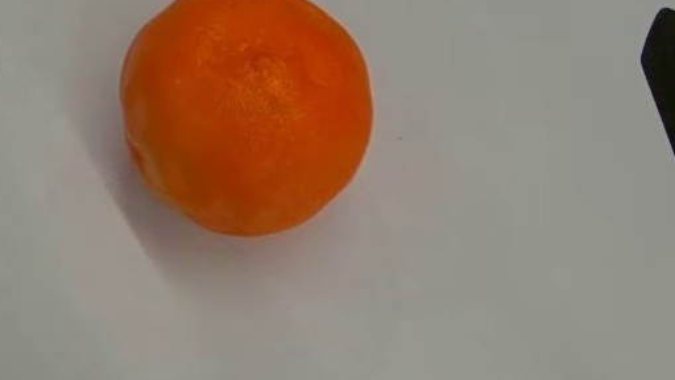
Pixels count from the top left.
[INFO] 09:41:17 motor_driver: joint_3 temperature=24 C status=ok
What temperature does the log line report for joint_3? 24 C
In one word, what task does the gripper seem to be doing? Reaching
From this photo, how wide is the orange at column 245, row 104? ~7.5 centimeters
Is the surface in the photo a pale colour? Yes, it's pale grey or white.
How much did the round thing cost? The photo can't show its price.
